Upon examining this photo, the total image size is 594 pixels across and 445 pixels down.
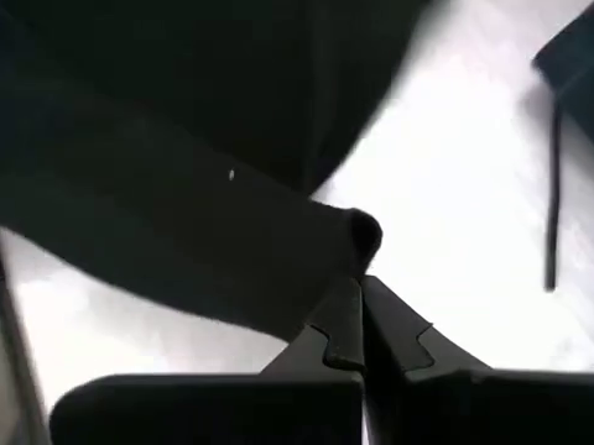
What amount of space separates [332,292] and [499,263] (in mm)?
189

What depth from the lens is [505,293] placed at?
0.767 ft

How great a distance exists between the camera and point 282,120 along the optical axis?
29.9 cm

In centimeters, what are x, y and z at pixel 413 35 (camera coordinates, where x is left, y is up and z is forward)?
(-9.3, 14.9, 31.4)

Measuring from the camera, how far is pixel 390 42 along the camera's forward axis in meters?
0.31

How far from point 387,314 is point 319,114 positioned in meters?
0.24

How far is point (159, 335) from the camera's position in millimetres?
290

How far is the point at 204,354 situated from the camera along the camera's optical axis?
0.901 ft

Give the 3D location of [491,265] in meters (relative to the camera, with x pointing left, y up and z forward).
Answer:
(-0.120, -0.026, 0.241)

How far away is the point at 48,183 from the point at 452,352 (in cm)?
23.0

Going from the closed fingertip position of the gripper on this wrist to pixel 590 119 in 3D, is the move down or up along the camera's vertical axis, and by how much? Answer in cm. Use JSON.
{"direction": "up", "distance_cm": 7.8}

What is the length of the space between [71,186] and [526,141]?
0.918 feet

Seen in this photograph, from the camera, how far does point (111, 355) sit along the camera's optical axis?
294 mm

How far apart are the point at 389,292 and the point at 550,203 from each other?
0.20 metres

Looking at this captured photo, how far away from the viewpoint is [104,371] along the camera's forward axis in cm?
29.1

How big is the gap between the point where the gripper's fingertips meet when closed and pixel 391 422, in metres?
0.04

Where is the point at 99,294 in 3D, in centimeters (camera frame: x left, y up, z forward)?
(15.4, -5.7, 31.8)

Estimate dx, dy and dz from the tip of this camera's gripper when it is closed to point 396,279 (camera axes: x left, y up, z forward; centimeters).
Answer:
(-5.0, -1.8, 14.7)

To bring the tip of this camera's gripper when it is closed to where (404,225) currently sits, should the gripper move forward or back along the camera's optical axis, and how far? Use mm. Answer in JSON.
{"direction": "forward", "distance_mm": 157}

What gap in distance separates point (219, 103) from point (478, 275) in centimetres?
21.8

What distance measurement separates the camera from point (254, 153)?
11.74 inches

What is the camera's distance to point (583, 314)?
0.22m
